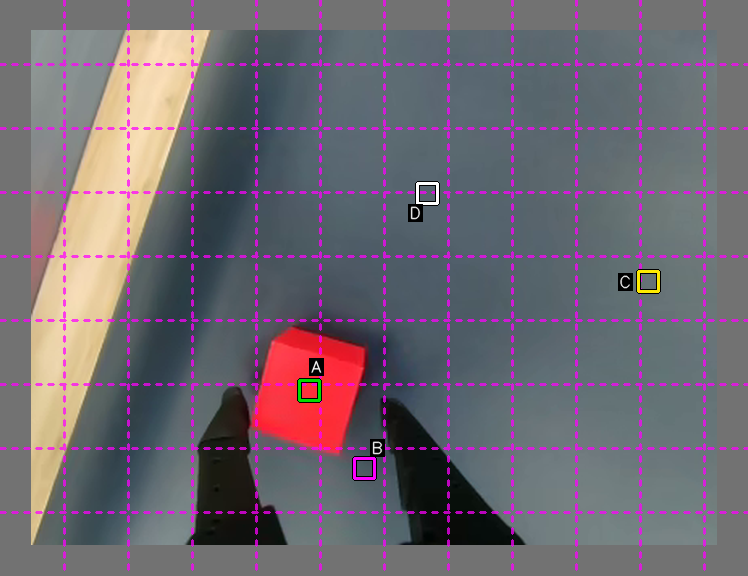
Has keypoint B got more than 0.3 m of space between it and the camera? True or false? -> false
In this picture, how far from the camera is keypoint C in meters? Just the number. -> 0.15
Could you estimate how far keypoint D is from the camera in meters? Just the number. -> 0.15
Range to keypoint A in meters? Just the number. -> 0.13
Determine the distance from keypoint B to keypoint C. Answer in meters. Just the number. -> 0.13
